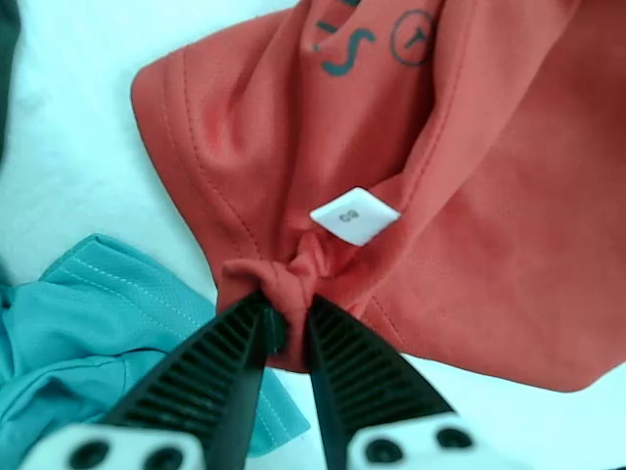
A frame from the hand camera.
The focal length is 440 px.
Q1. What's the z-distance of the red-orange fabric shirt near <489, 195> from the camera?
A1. Approximately 5.8 inches.

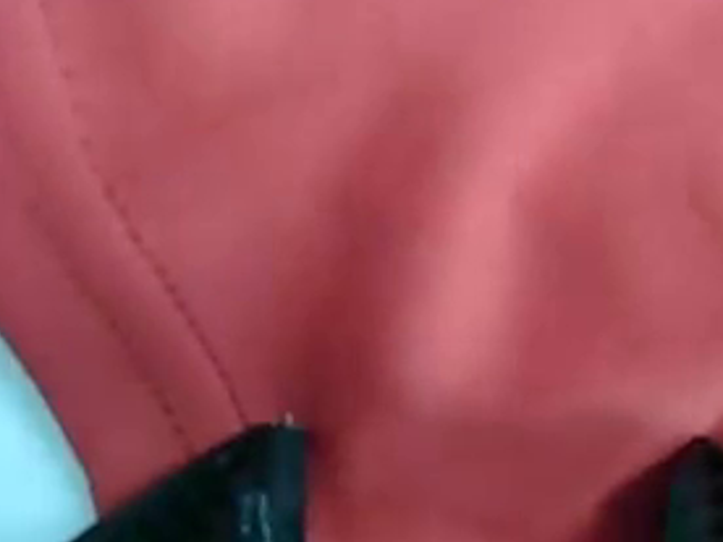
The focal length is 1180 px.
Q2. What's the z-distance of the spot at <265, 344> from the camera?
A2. Approximately 4.8 inches.

